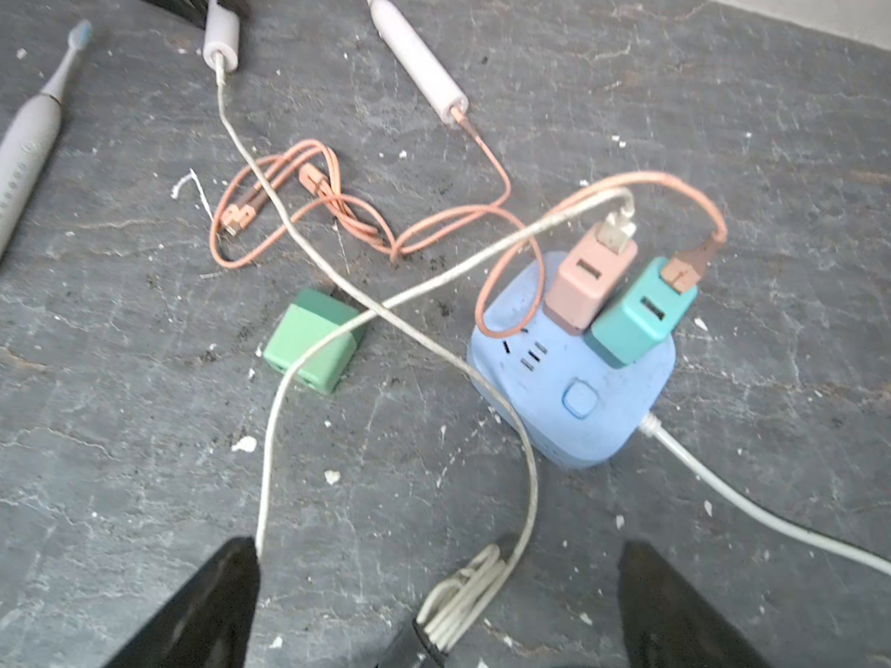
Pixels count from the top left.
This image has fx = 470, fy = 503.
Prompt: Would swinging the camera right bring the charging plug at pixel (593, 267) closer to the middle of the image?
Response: Yes

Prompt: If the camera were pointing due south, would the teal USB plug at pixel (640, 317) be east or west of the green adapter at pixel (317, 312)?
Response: West

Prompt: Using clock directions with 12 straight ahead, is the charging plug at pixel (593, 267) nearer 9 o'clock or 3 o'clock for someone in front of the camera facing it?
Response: 9 o'clock

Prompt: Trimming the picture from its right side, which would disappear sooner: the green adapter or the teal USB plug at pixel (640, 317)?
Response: The teal USB plug

